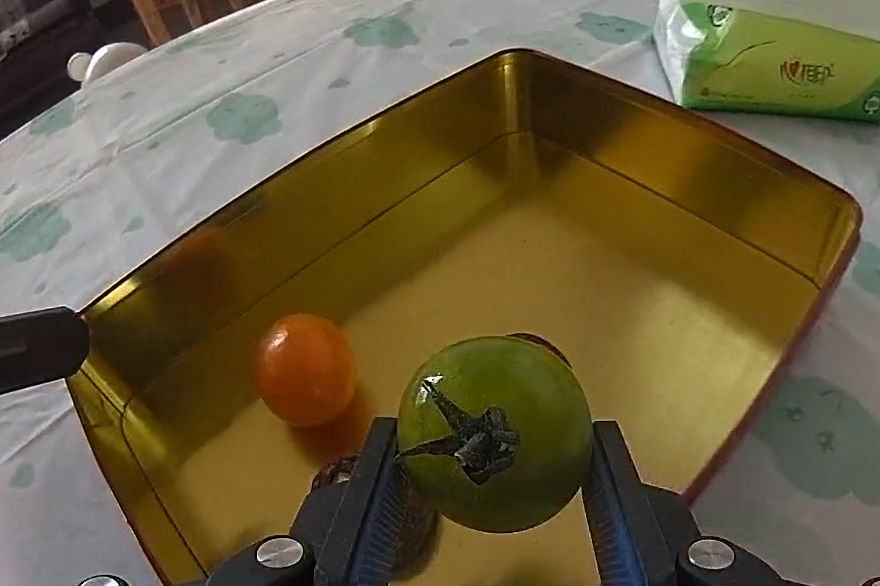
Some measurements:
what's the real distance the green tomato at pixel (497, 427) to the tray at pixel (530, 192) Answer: Roughly 18.6 cm.
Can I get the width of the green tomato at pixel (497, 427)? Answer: Somewhere near 3.5 cm.
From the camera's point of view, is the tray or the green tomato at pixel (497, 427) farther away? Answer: The tray is more distant.
